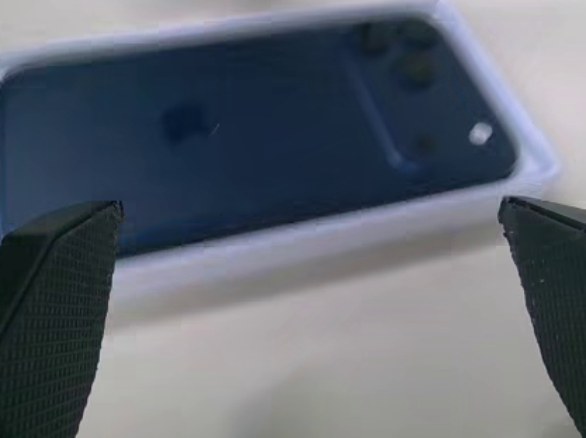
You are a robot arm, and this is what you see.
Work out how far the spot at pixel (3, 76) is from the camera's viewpoint. Give it in metres. Round it.
0.19

Camera-wise, the spot at pixel (524, 244) or the spot at pixel (249, 226), which is closer?
spot at pixel (524, 244)

Quick one: depth of the spot at pixel (277, 277) (metres)? Round it.
0.16

Verify: the spot at pixel (513, 93) has smaller depth from the camera than the spot at pixel (249, 417). Answer yes or no.
No.

Guess how far the spot at pixel (402, 142) is from the lens. Give it in metres. Round it.
0.19

How distant is the spot at pixel (402, 142) from the spot at pixel (513, 93) (metres)? Round it.
0.05

